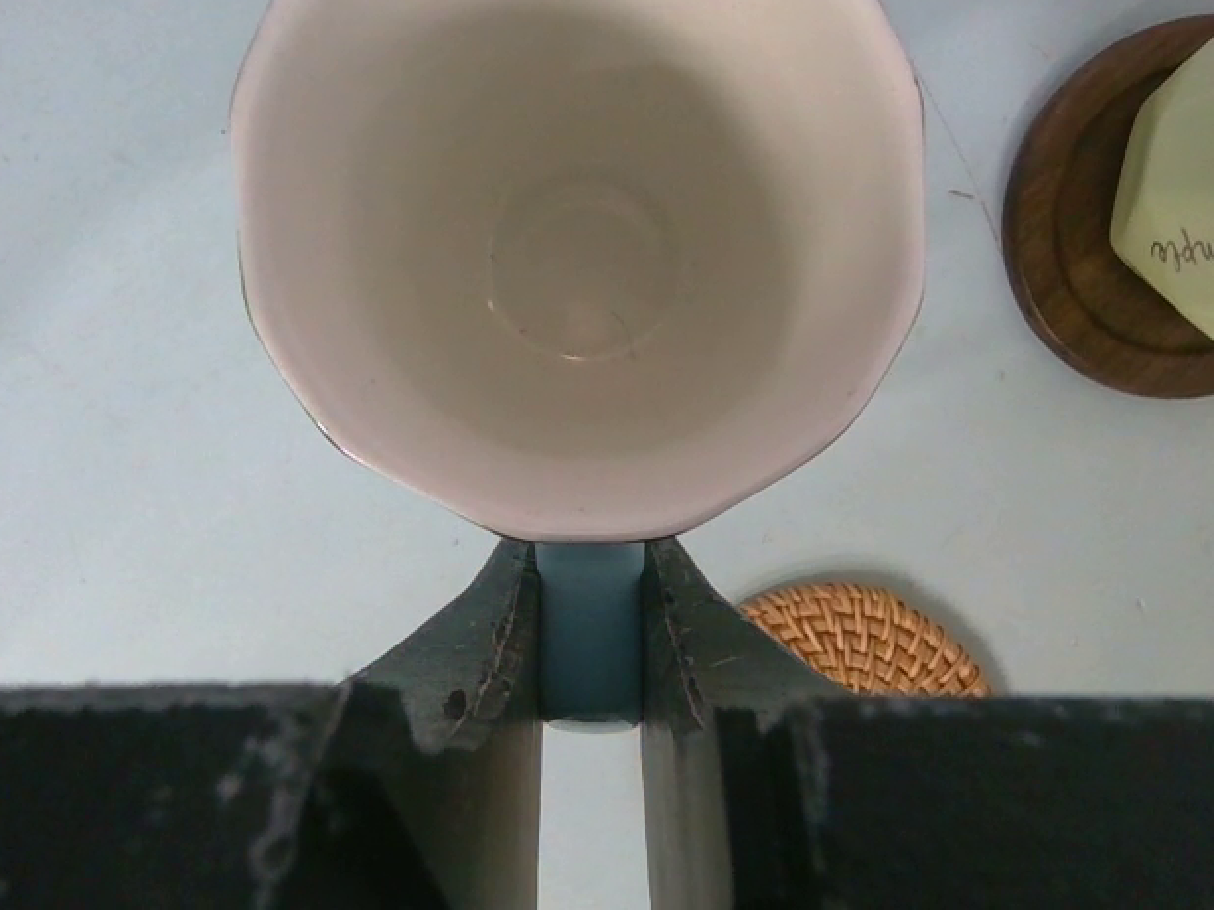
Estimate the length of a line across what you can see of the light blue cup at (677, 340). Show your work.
Real span ≈ 7.7 cm
Edges: (261, 340), (903, 340)
Span in the image = 903 - 261 = 642 px
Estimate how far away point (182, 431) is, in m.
0.228
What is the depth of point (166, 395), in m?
0.227
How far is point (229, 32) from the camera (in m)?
0.209
